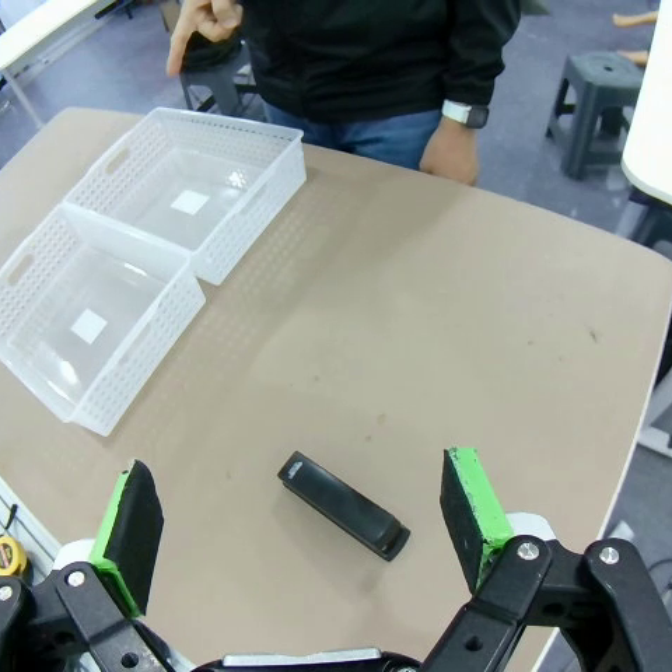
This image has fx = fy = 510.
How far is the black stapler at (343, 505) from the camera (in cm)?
41.9
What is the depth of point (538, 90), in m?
2.051
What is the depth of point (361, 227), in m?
0.579
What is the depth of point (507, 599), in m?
0.084
